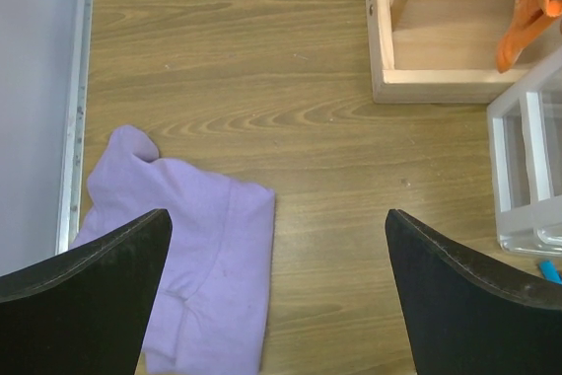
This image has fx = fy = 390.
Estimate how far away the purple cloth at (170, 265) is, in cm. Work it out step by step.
Actual size ≈ 20.7 cm
Endpoints: (156, 373), (184, 162)
Size in the image = √((184 − 156)² + (373 − 162)²) = 213 px
Distance from the camera = focal length × actual size ÷ size in the image = 390 × 20.7 ÷ 213 = 37.9 cm
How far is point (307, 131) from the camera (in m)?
0.446
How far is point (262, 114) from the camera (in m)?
0.452
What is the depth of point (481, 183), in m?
0.431
